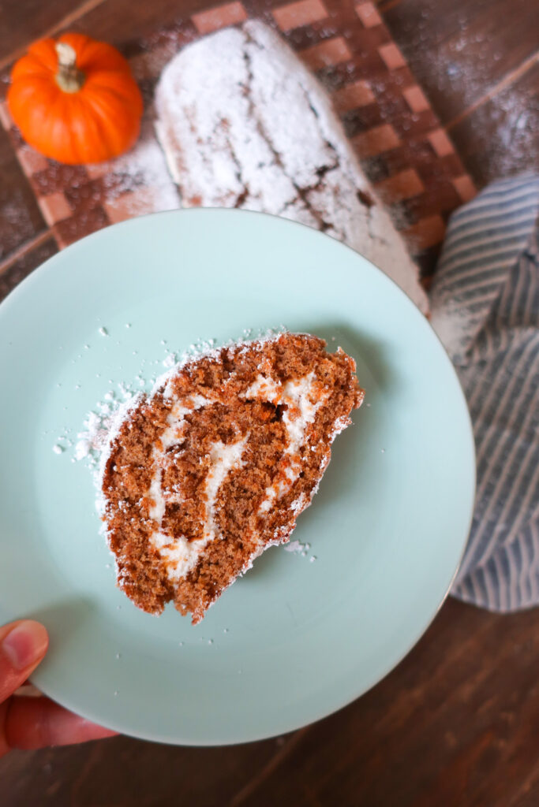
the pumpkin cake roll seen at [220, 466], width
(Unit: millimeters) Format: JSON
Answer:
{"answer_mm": 87}
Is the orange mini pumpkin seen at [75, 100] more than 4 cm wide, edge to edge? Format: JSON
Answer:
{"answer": true}
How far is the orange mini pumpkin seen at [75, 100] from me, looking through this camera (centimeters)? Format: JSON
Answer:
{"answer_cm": 39.5}
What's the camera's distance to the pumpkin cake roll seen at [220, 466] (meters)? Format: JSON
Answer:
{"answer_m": 0.336}
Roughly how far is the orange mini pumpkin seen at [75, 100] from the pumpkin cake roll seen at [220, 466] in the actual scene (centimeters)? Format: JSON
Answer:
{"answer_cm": 20.5}
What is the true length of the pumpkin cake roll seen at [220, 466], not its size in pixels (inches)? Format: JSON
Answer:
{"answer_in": 5.4}
